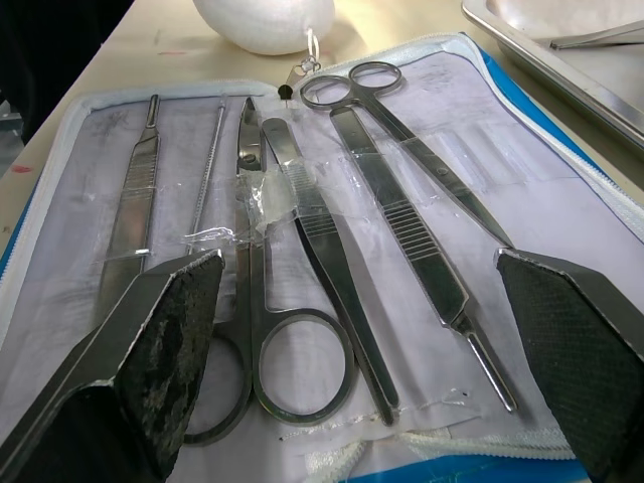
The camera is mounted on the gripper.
> Depth estimate for pixel <229, 468>, please. Give it in centimetres.
Relative to the camera, pixel <229, 468> sits at a depth of 7.3 centimeters.
> Depth estimate for pixel <414, 262>, please. Give it in centimetres.
The photo places pixel <414, 262> at a depth of 10.3 centimeters.
> Give me the range from the camera to pixel <564, 425>. Give it in centimetres.
Measured from the camera, pixel <564, 425> is 7.1 centimeters away.
> What's the camera's distance to pixel <577, 456> in centimetres?
Pixel <577, 456> lies at roughly 6.8 centimeters from the camera.
> Find the distance between pixel <415, 53> and the camera. Give it in centimetres.
Measured from the camera, pixel <415, 53> is 18.3 centimeters away.
> Looking at this photo, what's the depth of pixel <204, 424> in centimetres?
The estimated depth of pixel <204, 424> from the camera is 8.0 centimeters.
